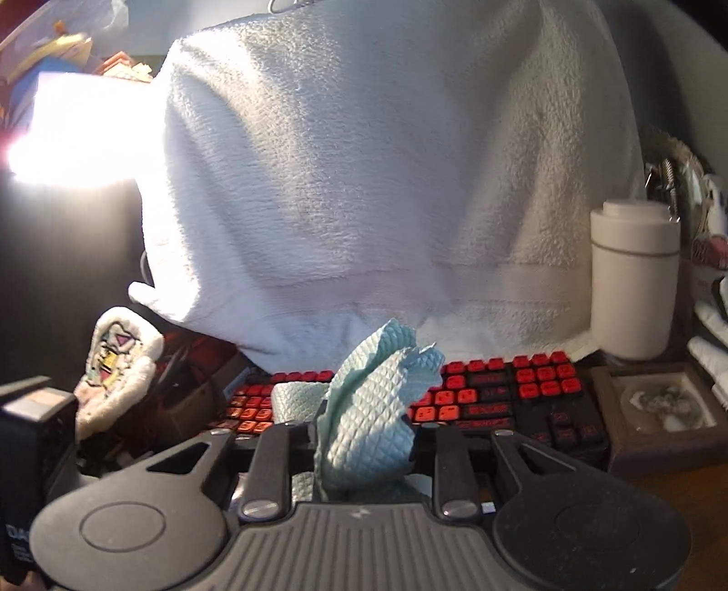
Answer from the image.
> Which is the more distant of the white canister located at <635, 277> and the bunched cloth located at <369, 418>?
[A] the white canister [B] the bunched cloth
A
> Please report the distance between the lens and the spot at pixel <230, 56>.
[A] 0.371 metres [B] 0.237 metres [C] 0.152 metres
B
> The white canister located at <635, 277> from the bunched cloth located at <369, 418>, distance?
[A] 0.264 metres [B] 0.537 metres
A
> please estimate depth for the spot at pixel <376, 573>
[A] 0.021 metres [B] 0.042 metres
B
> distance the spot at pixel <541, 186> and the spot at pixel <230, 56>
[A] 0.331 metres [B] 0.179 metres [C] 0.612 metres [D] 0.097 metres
A
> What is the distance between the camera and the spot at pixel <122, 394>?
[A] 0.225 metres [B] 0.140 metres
A
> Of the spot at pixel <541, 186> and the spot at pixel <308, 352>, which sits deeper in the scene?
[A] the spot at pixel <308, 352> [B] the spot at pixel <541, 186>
A
